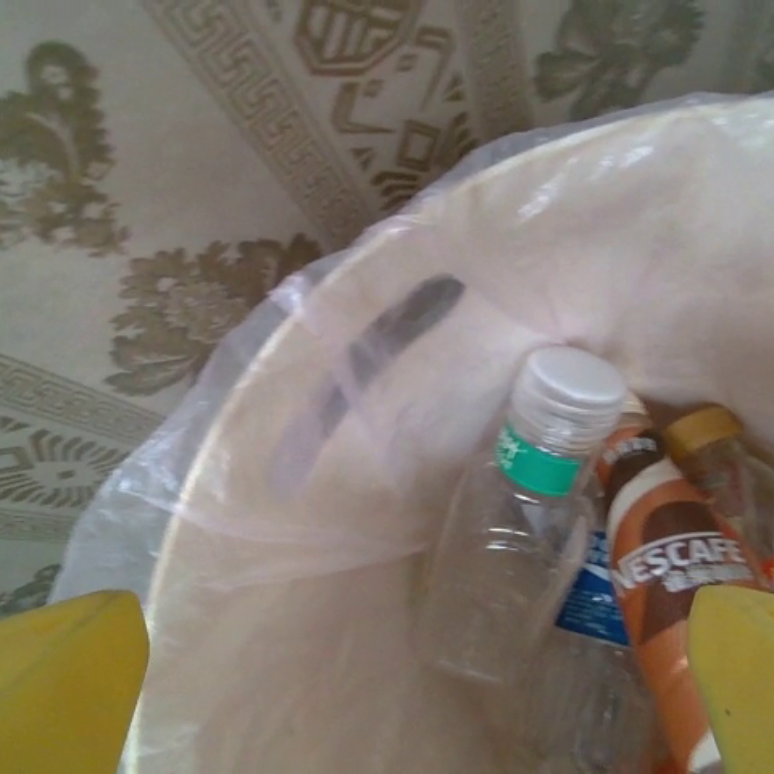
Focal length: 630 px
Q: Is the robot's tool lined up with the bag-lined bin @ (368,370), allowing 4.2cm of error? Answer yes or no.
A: Yes
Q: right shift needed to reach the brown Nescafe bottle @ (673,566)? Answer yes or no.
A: Yes
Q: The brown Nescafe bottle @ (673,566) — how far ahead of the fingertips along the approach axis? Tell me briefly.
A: Around 11.6cm forward.
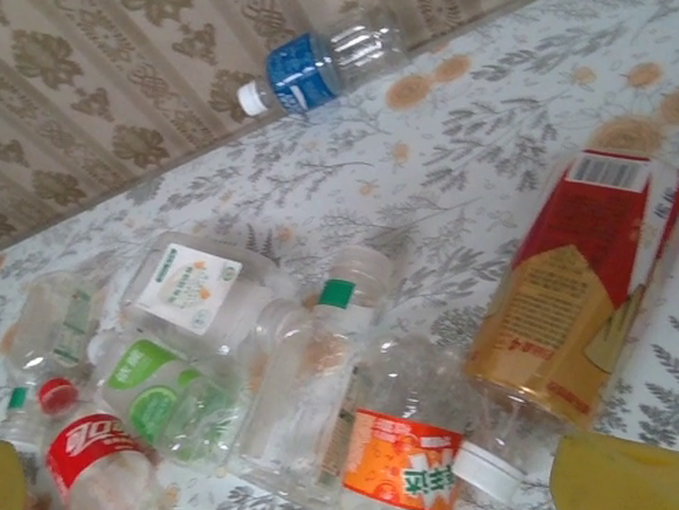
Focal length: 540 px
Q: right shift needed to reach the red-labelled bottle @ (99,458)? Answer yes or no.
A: No
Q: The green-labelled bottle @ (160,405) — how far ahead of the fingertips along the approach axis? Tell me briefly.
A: Around 21.5cm forward.
